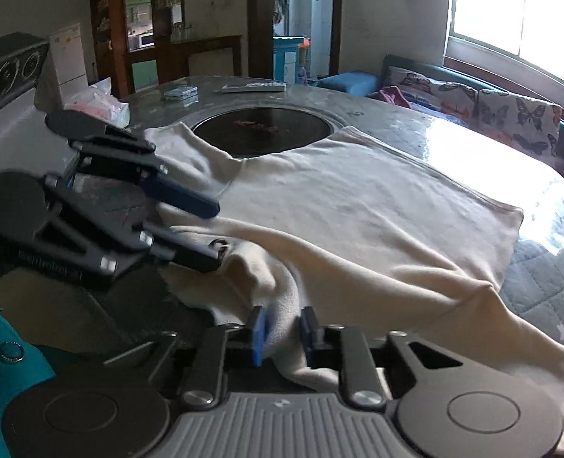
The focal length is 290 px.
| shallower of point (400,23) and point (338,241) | point (338,241) |
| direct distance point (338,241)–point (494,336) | 6 inches |
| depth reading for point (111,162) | 6 inches |
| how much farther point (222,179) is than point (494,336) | 7 inches |
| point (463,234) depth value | 10 inches |
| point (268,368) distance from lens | 6 inches |
